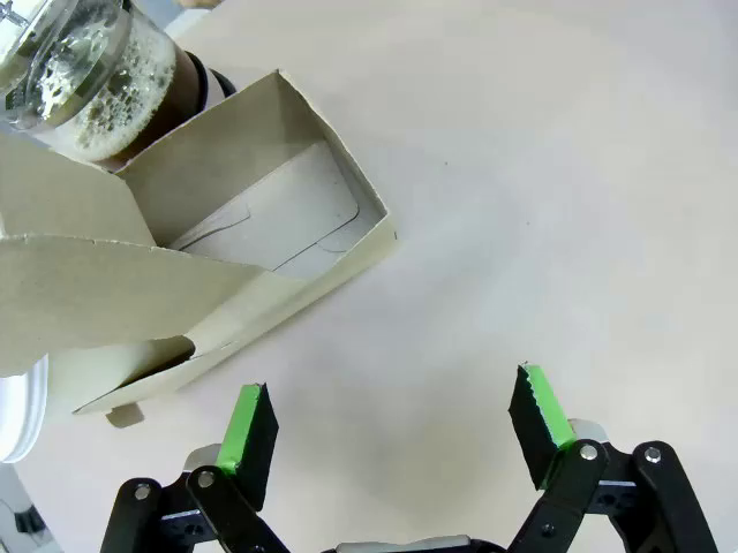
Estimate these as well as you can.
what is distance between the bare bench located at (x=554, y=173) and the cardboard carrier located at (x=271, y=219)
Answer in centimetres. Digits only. 17.6
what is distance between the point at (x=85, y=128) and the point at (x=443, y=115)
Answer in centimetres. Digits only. 20.3
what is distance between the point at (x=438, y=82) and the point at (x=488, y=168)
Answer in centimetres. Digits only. 6.6
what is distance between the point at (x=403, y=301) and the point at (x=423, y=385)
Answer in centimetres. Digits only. 5.0
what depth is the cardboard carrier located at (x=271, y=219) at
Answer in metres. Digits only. 0.253
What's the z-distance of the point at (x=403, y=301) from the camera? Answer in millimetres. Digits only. 239
